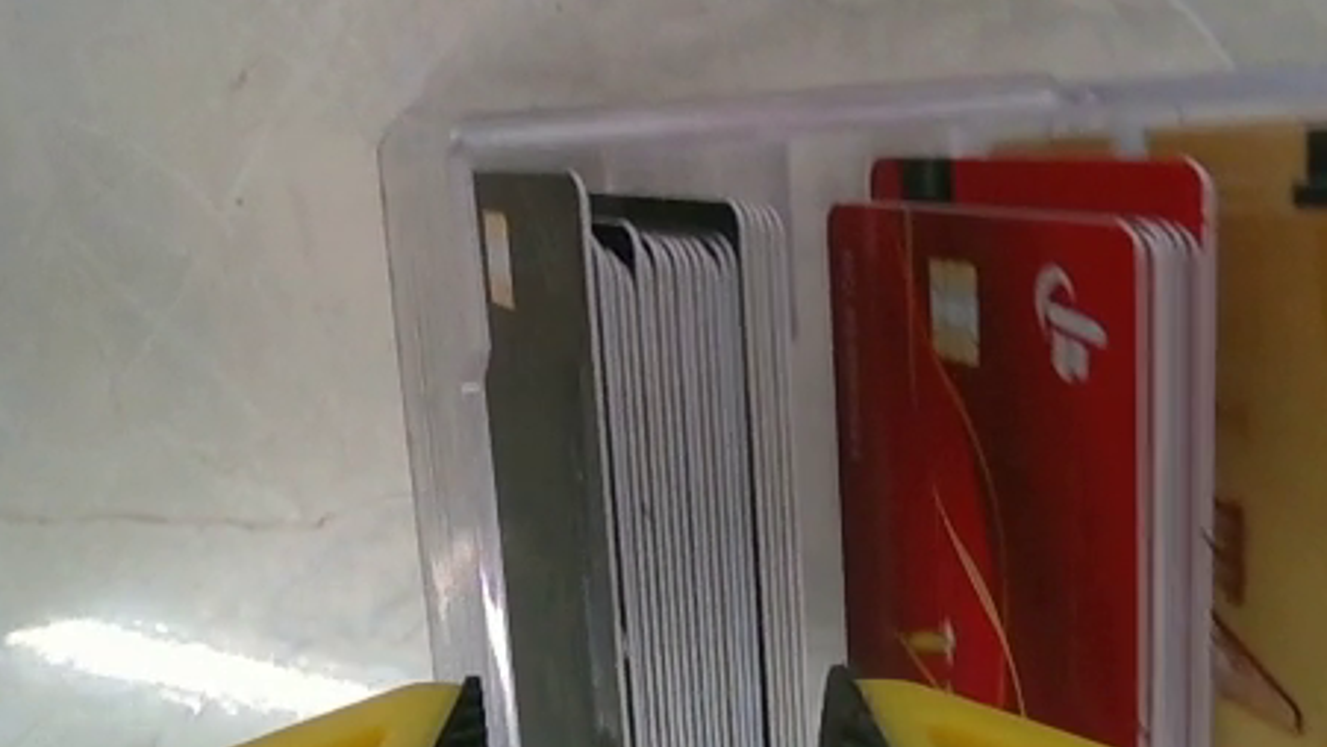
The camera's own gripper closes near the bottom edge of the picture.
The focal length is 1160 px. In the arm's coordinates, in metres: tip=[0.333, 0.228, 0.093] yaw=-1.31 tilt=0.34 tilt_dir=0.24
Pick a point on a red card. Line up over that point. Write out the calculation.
Red card: pixel (987, 330)
Where the gripper would land: (651, 632)
Offset right in the picture ≈ 0.036 m
Offset up in the picture ≈ 0.029 m
Picture right, in the arm's axes = (cos(yaw), sin(yaw)) = (cos(-1.31), sin(-1.31)) = (0.258, -0.966)
Picture up, in the arm's axes = (-sin(yaw), cos(yaw)) = (0.966, 0.258)
Move = offset right × picture right + offset up × picture up = 0.036 × (0.258, -0.966) + 0.029 × (0.966, 0.258) = (0.037, -0.027) m
New position = tip + move = (0.333, 0.228) + (0.037, -0.027) = (0.370, 0.201) m
Length of the move = √(0.037² + (-0.027)²) = 0.046 m
Already lined up (within 0.02 m)? 0.046 ≥ 0.02, so no
